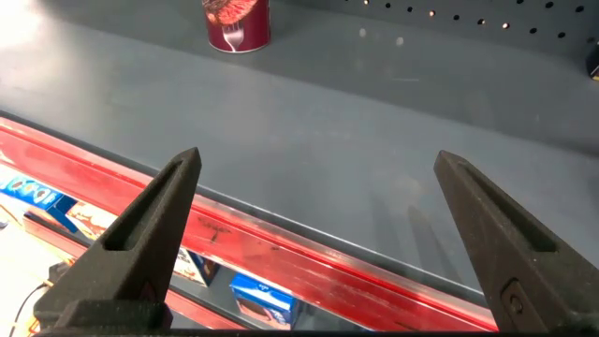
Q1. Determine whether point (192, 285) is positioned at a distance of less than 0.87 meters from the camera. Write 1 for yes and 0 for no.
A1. 1

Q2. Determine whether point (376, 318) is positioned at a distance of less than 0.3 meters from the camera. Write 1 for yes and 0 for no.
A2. 1

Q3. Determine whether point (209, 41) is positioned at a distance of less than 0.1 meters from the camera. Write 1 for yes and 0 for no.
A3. 0

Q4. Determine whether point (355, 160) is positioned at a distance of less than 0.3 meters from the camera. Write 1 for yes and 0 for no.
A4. 1

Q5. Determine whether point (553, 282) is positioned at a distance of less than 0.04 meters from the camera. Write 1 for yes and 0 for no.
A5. 0

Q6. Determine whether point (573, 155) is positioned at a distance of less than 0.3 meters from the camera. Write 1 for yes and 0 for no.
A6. 1

